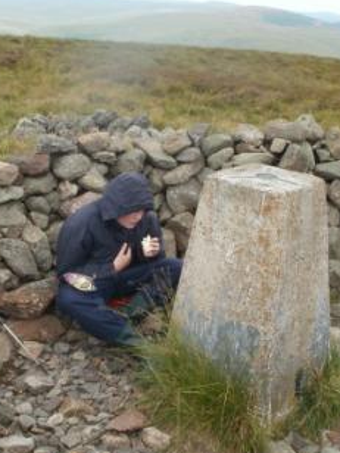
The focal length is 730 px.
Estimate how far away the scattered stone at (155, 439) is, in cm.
500.8
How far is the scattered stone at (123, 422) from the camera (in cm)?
516.0
